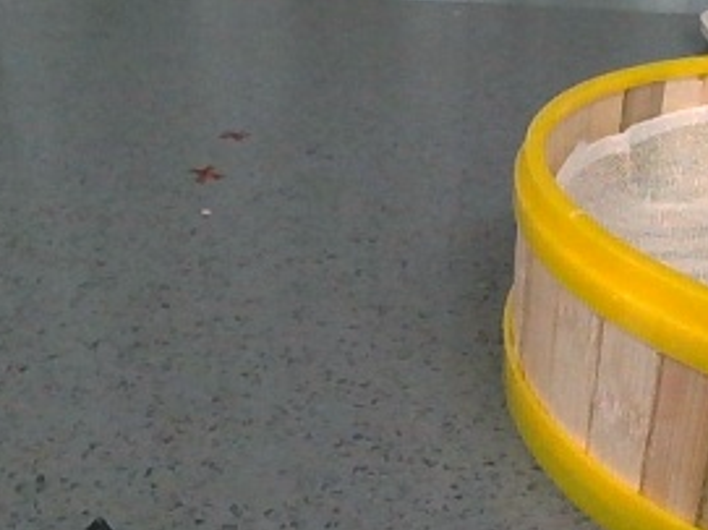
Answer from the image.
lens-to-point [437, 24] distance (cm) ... 69
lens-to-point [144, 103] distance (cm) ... 53
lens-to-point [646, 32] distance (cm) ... 68
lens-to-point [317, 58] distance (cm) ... 61
